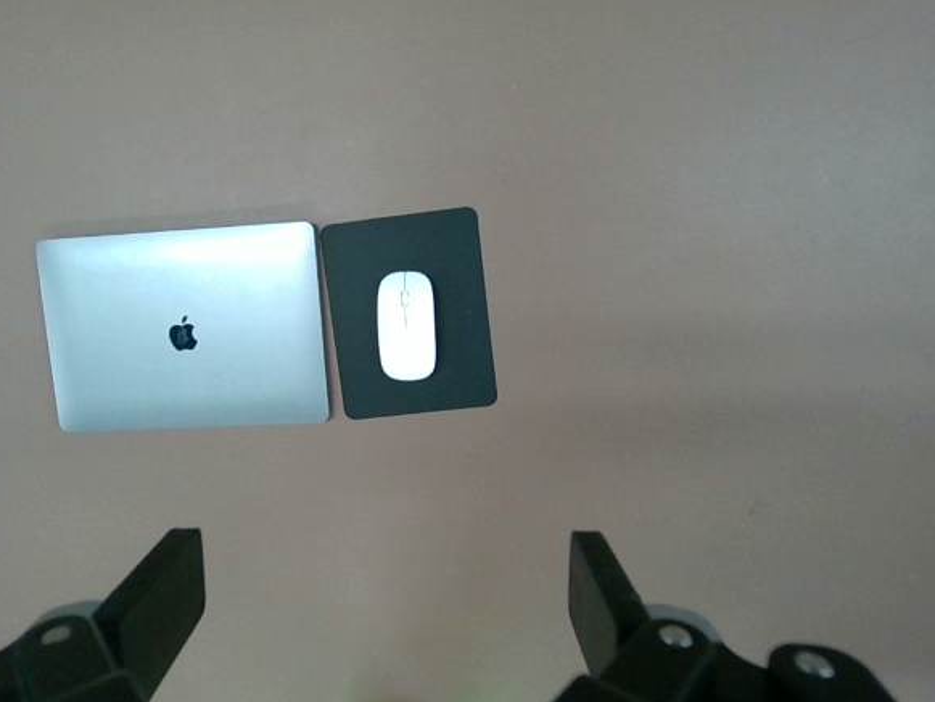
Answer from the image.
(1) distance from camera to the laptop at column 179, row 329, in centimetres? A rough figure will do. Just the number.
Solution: 66
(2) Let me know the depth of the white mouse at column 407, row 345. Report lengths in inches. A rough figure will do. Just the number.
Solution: 25
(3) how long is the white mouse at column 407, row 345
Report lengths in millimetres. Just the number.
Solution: 111
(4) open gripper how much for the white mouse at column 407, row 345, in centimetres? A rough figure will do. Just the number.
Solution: 6
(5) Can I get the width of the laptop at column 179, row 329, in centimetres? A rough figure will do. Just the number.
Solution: 21
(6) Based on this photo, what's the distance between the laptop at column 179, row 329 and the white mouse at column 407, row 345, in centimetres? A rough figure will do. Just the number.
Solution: 25
